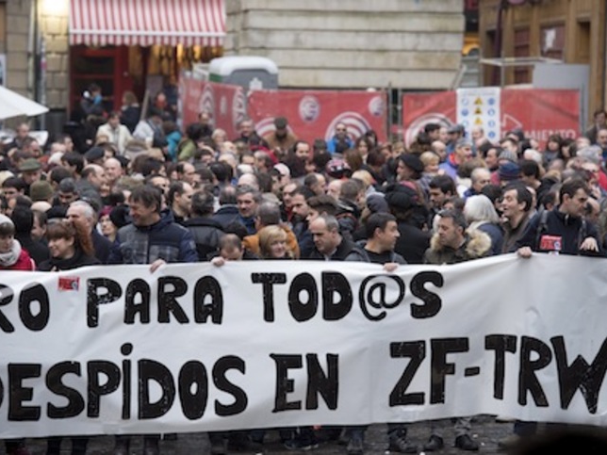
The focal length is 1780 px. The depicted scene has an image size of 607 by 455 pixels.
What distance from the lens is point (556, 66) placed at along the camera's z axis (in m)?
26.5

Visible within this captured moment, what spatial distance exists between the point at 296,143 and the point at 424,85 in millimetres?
17861

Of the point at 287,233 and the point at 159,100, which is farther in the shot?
the point at 159,100

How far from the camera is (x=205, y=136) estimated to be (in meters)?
20.0

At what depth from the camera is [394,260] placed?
9.98 metres

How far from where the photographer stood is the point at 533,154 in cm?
1680

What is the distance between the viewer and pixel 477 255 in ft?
33.9

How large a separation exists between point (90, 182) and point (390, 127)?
35.0ft

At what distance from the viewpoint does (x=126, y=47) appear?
4077 cm

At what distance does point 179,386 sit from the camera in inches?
368

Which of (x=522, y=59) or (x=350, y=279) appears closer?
(x=350, y=279)

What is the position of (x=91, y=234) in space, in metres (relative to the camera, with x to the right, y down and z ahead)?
(-1.26, 0.04, 10.61)

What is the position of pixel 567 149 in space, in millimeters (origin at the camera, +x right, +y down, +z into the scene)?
(2731, -808, 18429)

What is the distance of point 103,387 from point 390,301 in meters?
1.58

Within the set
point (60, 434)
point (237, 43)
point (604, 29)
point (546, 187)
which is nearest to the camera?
point (60, 434)

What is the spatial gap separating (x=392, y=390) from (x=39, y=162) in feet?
21.9

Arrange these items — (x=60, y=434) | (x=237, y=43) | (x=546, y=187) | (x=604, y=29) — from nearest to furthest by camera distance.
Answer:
(x=60, y=434), (x=546, y=187), (x=604, y=29), (x=237, y=43)

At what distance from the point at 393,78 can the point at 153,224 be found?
26008 mm

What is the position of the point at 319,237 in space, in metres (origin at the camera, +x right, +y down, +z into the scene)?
(0.09, 0.06, 10.07)

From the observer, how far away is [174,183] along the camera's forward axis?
12287 mm

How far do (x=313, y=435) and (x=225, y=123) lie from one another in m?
14.9

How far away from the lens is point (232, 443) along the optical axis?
1016cm

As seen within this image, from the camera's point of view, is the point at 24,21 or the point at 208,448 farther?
the point at 24,21
